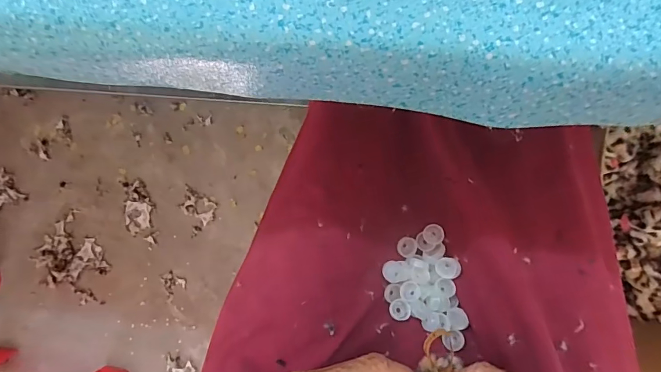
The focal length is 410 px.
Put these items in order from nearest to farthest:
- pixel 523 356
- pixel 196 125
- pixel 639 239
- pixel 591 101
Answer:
pixel 591 101 < pixel 523 356 < pixel 639 239 < pixel 196 125

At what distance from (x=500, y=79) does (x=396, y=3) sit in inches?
1.98

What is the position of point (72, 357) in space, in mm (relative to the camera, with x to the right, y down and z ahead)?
(-648, 431, 1013)

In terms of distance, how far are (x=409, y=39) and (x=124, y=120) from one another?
93.0 cm

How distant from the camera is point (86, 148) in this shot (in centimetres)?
97.1

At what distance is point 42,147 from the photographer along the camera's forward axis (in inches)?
38.54

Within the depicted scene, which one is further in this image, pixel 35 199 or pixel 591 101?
pixel 35 199

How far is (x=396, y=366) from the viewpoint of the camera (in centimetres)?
25.2

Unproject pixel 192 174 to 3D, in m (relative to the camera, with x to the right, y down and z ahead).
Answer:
(-0.323, -0.026, 0.944)

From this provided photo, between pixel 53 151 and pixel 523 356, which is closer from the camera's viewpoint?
pixel 523 356

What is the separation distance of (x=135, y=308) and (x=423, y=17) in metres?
1.02

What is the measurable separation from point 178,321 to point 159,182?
333 millimetres

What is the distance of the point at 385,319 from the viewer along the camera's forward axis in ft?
1.07

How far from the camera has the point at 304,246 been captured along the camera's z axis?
1.012 ft

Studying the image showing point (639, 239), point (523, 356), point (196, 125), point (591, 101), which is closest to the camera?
point (591, 101)

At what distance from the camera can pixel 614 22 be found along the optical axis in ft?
0.50

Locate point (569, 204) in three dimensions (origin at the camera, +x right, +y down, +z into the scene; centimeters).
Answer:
(17.5, 1.4, 30.3)

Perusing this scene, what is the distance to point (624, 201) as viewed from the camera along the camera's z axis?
2.468ft

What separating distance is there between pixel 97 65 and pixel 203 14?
0.199ft

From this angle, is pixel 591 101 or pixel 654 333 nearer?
pixel 591 101

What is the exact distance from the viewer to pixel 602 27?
152 mm

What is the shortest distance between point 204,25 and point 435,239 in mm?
249

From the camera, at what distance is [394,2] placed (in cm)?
15.6
